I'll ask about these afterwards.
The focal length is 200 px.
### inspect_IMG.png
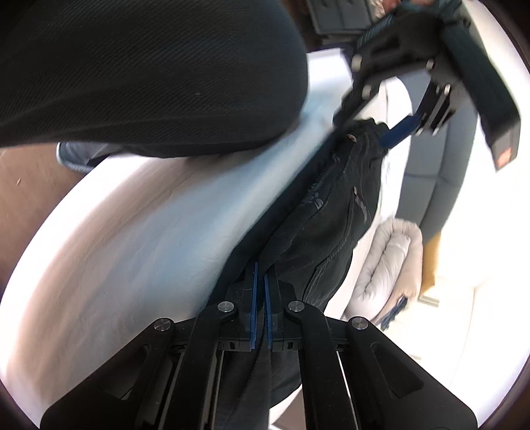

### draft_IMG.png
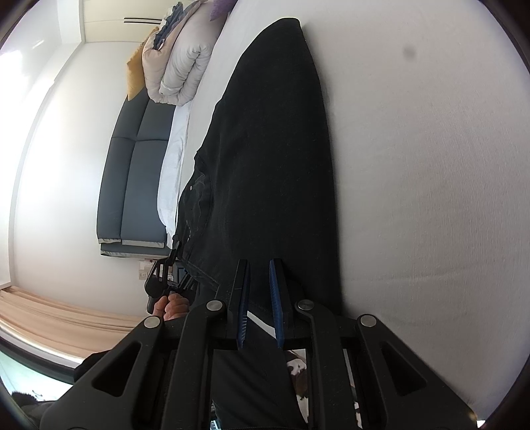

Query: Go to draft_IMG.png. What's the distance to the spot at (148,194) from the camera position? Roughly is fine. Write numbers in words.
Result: One thousand five hundred sixty-seven millimetres.
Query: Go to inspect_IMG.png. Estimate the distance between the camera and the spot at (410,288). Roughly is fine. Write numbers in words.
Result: Nine hundred sixty-two millimetres.
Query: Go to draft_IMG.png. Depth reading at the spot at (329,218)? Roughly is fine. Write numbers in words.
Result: One hundred seventeen millimetres.
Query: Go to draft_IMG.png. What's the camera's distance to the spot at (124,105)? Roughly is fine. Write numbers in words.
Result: One thousand four hundred sixty millimetres.
